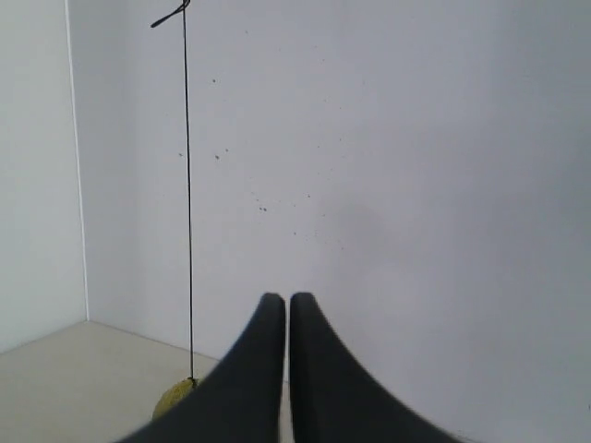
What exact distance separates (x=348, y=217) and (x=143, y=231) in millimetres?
485

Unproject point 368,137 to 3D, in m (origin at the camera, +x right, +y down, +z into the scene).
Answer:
(0.111, -0.101, 0.678)

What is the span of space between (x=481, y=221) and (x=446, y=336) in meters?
0.178

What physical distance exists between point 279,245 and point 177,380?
1.043 ft

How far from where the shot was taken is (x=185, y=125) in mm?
866

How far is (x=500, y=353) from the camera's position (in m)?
0.627

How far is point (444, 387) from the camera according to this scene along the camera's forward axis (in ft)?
2.216

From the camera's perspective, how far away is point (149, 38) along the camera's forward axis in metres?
0.880

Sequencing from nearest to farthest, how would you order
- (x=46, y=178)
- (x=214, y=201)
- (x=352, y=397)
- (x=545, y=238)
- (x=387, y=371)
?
(x=352, y=397), (x=545, y=238), (x=387, y=371), (x=214, y=201), (x=46, y=178)

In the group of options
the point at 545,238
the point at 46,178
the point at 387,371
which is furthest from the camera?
the point at 46,178

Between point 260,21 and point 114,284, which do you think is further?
point 114,284

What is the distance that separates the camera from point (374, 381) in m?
0.076

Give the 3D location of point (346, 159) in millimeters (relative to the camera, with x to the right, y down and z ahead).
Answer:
(81, -70, 702)

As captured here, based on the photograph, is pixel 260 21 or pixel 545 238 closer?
pixel 545 238

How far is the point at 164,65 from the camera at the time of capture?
869mm

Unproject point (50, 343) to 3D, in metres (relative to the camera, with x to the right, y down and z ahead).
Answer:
(-0.537, 0.306, 1.011)

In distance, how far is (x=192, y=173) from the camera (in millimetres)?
875

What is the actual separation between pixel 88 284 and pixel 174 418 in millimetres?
1160

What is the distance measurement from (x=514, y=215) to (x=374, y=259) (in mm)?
208

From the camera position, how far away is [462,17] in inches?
23.26

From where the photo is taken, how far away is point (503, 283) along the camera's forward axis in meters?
0.612

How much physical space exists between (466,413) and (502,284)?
20.3 cm

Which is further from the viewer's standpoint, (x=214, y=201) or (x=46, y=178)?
(x=46, y=178)
